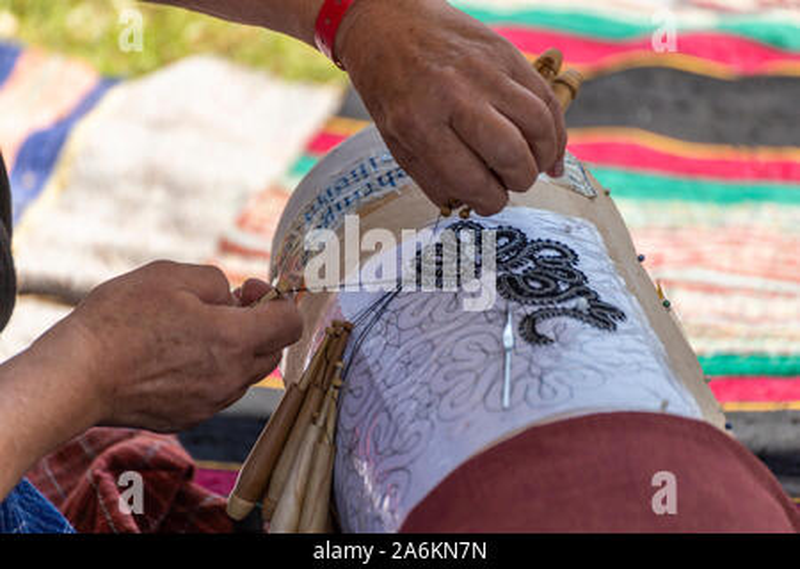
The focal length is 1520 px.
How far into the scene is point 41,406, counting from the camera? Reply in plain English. The estimated depth of point 41,406 from the camera is 85.9 centimeters.
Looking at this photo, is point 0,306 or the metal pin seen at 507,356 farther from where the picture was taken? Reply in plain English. Between point 0,306 and the metal pin seen at 507,356, the one lying at greater depth is point 0,306.
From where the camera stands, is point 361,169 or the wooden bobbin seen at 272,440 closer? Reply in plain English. The nearer to the camera, of point 361,169 and the wooden bobbin seen at 272,440, is the wooden bobbin seen at 272,440.
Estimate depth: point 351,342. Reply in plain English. In camera coordinates, point 351,342 has a depth of 97.1 centimeters.
